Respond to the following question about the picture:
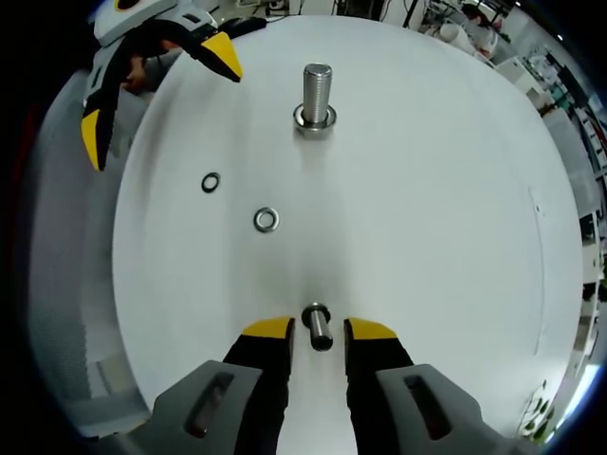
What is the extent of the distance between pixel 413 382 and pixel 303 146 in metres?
0.173

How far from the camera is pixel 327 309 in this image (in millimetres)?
135

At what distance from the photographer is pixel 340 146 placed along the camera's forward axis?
162mm

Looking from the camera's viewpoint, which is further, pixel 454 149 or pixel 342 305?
pixel 454 149

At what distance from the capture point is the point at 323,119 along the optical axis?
0.478 ft

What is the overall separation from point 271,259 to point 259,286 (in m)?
0.022

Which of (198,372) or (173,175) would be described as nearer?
(198,372)

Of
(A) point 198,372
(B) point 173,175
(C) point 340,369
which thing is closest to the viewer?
(A) point 198,372

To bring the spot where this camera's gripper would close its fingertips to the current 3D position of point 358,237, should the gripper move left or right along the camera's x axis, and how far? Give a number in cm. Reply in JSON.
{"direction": "right", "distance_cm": 3.1}

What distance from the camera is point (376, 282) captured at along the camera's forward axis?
0.461 ft

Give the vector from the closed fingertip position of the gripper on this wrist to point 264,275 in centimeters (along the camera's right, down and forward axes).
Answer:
(-3.7, -3.1, 1.5)

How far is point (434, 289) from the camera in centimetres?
13.9

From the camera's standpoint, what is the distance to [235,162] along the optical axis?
157mm

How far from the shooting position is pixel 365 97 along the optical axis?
17.7 cm

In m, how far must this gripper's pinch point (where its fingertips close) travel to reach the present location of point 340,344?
0.028

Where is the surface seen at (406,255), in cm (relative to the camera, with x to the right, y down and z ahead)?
(7.5, 1.8, 14.5)

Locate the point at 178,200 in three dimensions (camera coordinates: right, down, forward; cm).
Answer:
(-11.7, -2.8, 15.0)

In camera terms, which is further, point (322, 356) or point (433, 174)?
point (433, 174)

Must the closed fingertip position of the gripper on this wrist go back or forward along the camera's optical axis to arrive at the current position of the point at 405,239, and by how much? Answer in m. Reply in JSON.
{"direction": "forward", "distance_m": 0.022}

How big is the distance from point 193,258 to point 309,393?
14.3 cm

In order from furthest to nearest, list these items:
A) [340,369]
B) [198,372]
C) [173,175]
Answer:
[173,175]
[340,369]
[198,372]

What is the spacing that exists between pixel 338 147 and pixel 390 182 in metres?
0.054

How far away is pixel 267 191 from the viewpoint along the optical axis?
0.500ft

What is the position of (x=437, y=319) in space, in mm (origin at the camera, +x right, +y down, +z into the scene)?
(108, 75, 134)

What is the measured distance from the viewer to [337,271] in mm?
142

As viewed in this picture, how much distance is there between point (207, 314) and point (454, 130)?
0.321 meters

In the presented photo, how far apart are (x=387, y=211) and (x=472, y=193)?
11.3cm
